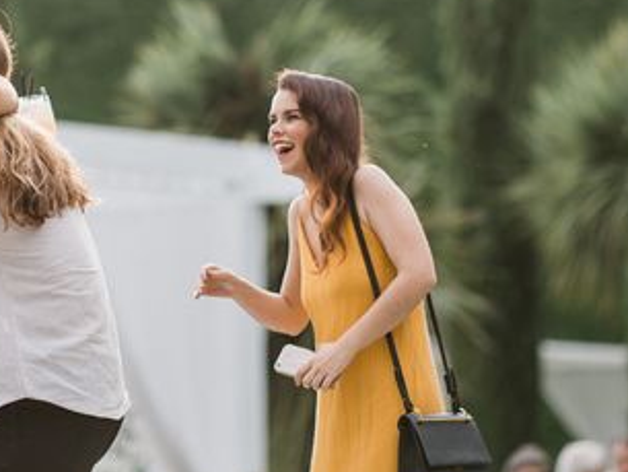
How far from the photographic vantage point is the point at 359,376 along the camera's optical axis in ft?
13.5

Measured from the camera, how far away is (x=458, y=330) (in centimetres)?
1363

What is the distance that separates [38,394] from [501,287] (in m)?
11.0

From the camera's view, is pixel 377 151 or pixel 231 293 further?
pixel 377 151

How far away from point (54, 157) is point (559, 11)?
13110 millimetres

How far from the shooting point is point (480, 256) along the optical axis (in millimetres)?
14012

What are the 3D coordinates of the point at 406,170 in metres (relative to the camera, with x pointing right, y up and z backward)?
(0.66, 0.47, -14.09)

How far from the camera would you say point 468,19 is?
45.2 ft

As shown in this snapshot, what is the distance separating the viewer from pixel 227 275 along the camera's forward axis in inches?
167

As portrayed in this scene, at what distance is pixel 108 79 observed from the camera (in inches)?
722

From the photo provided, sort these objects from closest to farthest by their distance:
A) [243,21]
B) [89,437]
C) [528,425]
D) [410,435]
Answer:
[89,437]
[410,435]
[528,425]
[243,21]

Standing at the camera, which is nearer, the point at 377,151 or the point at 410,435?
the point at 410,435

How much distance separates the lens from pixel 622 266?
45.2 feet

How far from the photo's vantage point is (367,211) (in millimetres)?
4133

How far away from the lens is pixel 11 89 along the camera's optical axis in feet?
11.1

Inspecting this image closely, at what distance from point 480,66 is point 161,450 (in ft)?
13.3

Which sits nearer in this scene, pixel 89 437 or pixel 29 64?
pixel 89 437

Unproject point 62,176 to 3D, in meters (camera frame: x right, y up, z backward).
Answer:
(-0.43, 0.10, -3.43)

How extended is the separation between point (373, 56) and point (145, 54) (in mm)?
1930

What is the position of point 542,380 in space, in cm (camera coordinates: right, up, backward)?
(177, -111, -1552)

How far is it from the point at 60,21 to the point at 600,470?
10.4 meters

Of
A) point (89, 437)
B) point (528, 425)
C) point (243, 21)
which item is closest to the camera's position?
point (89, 437)

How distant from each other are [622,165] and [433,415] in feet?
32.3
